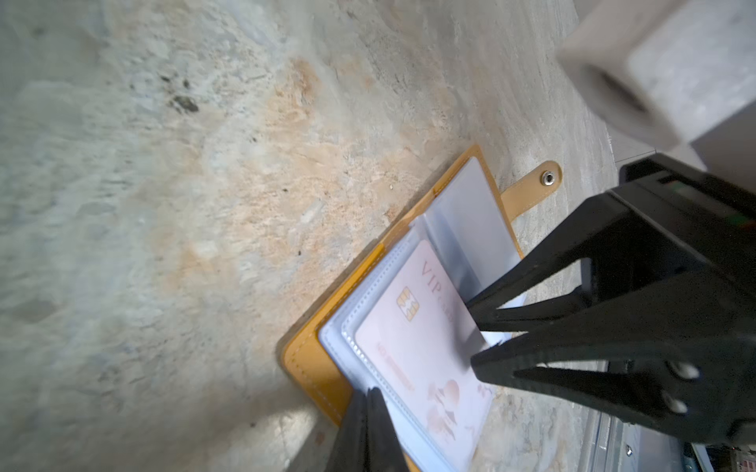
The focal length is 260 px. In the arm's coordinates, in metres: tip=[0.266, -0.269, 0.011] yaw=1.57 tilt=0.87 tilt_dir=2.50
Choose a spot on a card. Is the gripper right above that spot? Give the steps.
Card: pixel (418, 338)
Spot straight below the gripper: (349, 398)
Gap right in the image ≈ 0.026 m
Gap up in the image ≈ 0.020 m
Image right, in the arm's axes = (cos(yaw), sin(yaw)) = (cos(1.57), sin(1.57)) = (0.001, 1.000)
Image up, in the arm's axes = (-sin(yaw), cos(yaw)) = (-1.000, 0.001)
Move = gap right × image right + gap up × image up = 0.026 × (0.001, 1.000) + 0.020 × (-1.000, 0.001) = (-0.020, 0.026) m
Goal = tip + move = (0.266, -0.269) + (-0.020, 0.026) = (0.246, -0.243) m
Distance to move = √((-0.020)² + 0.026²) = 0.033 m
Lined up (within 0.02 m)? 0.033 ≥ 0.02, so no
